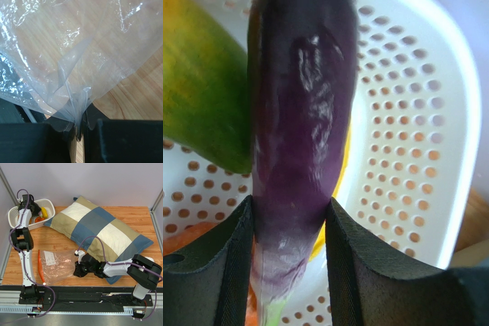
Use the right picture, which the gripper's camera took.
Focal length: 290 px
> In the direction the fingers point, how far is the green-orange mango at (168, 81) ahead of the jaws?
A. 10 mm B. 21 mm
B. 21 mm
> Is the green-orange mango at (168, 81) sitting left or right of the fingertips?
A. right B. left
B. left
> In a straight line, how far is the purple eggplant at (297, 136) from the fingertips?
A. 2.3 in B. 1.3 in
A. 2.3 in
